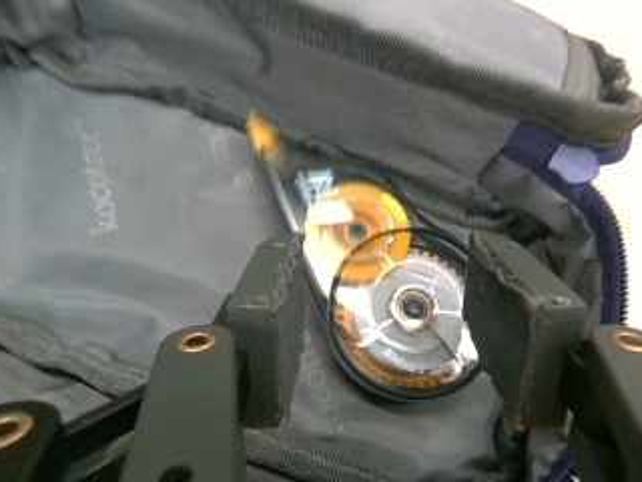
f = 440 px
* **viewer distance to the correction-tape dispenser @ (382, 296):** 119 millimeters
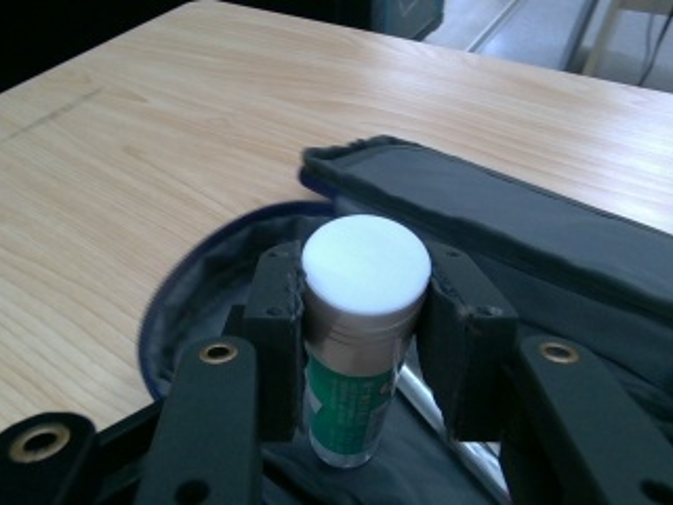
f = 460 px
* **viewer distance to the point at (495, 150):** 299 millimeters
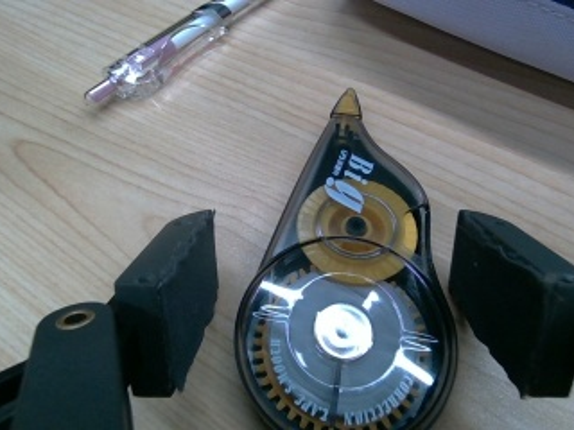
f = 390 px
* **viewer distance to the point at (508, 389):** 91 millimeters
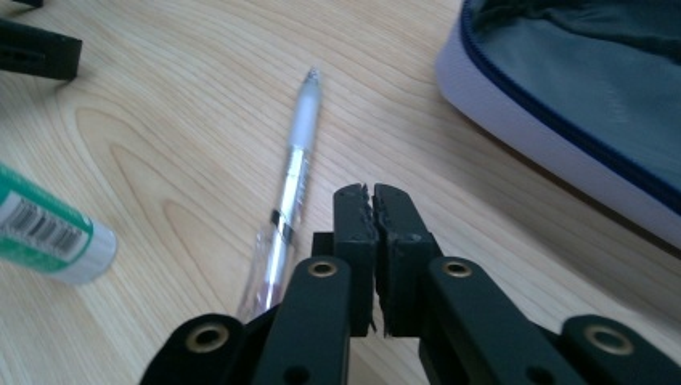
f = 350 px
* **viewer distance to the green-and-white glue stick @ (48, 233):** 115 millimeters
